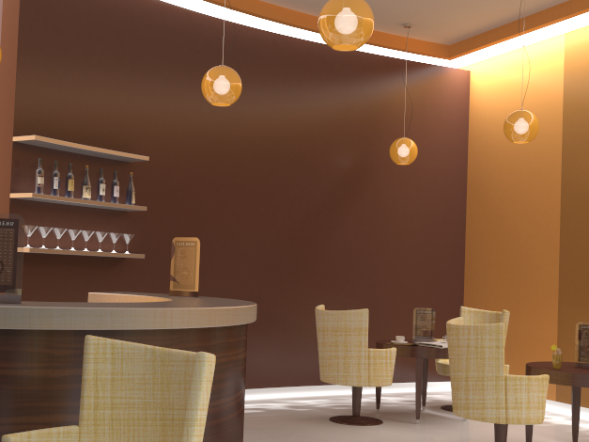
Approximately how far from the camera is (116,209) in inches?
287

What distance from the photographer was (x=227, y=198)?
8.34m

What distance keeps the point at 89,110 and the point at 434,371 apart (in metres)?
5.04

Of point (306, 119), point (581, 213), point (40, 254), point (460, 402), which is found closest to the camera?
point (460, 402)

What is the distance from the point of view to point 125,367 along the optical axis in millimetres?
3178

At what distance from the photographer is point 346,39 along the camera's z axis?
173 inches

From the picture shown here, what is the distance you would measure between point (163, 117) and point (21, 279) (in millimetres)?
4205

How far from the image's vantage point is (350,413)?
25.7 feet

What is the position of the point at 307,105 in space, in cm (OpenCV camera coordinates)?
(14, -123, 898)

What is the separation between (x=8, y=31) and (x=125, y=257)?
2.07m

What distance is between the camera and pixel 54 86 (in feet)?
22.4

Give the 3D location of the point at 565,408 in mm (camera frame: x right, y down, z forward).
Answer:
(2751, 1910, 8563)

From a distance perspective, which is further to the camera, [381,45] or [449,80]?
[449,80]

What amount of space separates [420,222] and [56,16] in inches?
188

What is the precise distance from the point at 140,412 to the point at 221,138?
5.40 metres

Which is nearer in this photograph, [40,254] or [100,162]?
[40,254]

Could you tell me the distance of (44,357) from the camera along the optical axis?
3.64 metres

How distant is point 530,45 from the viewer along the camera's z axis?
923 centimetres

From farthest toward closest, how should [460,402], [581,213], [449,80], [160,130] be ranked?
[449,80]
[581,213]
[160,130]
[460,402]

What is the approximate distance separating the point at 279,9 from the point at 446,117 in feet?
8.44

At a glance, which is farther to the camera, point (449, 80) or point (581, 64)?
point (449, 80)

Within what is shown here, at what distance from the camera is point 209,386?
9.10 ft

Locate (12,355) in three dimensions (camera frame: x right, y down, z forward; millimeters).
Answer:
(-1235, 591, 3592)
